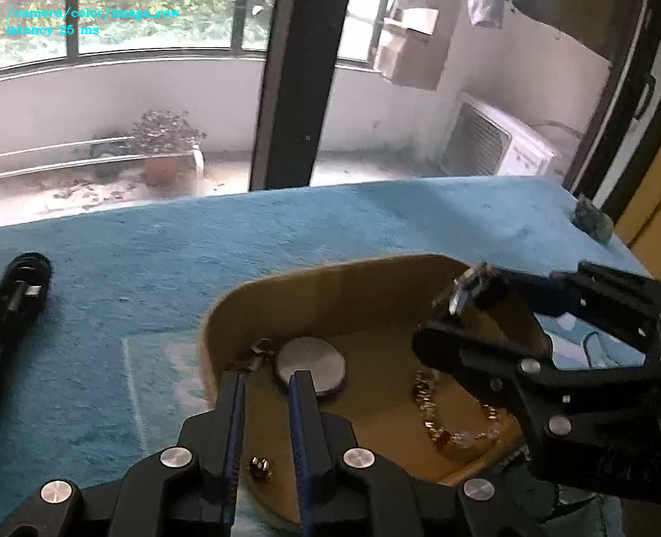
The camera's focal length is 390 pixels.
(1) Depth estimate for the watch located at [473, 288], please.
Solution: Approximately 15.2 cm
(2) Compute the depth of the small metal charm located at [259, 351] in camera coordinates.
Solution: Approximately 19.1 cm
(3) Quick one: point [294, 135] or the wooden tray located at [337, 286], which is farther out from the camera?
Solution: Point [294, 135]
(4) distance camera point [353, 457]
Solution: Approximately 7.7 cm
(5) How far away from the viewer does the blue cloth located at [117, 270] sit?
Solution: Approximately 22.3 cm
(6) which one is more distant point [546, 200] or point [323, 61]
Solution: Point [546, 200]
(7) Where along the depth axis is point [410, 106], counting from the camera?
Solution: Approximately 200.5 cm
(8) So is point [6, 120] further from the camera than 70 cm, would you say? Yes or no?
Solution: Yes
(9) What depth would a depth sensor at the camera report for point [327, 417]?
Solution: Approximately 9.5 cm
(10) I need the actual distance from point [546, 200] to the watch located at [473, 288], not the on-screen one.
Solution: Approximately 39.1 cm
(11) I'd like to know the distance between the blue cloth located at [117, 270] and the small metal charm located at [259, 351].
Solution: Approximately 11.2 cm
